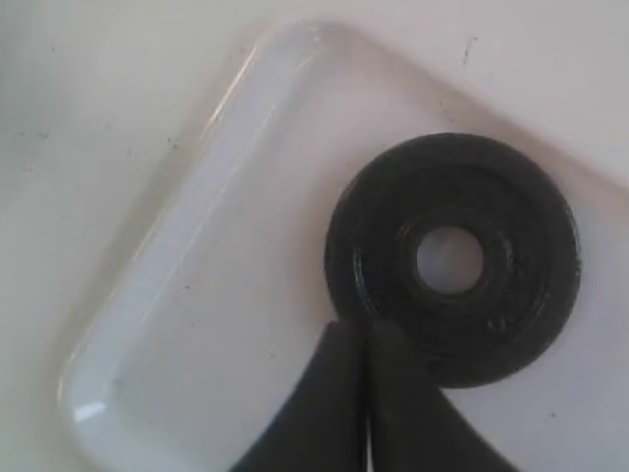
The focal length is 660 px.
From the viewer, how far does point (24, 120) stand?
276 millimetres

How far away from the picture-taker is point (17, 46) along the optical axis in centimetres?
27.8

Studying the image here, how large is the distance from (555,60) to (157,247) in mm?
177

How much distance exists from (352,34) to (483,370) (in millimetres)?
143

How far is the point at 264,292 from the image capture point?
0.864ft

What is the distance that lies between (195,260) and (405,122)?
0.10 meters

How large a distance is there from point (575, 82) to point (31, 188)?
0.22 m

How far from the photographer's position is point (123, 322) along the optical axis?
26.7 centimetres

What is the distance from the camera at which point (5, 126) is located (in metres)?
0.28

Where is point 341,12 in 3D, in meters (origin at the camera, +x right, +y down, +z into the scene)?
(0.011, -0.091, 0.268)

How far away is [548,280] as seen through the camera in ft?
0.80

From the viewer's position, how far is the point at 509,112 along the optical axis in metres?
0.26

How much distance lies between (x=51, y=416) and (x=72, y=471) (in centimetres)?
2.3

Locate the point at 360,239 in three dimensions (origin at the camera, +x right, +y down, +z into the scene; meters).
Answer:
(0.017, 0.001, 0.248)

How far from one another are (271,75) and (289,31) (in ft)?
0.07

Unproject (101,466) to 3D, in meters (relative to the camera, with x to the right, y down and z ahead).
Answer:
(-0.082, 0.089, 0.263)

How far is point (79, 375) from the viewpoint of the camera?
267 millimetres

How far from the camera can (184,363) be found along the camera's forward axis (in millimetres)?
264
